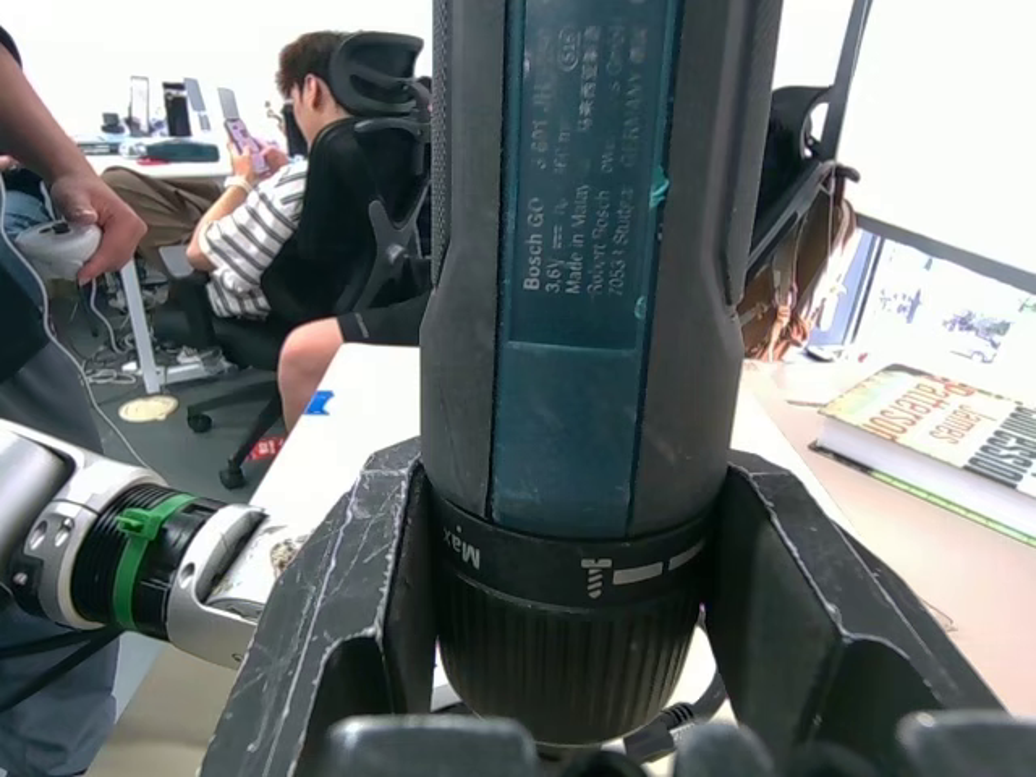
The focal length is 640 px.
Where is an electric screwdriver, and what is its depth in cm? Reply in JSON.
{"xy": [599, 125], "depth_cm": 5.8}
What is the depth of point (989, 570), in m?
0.38
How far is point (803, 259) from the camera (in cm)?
131.0
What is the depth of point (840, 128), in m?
1.26
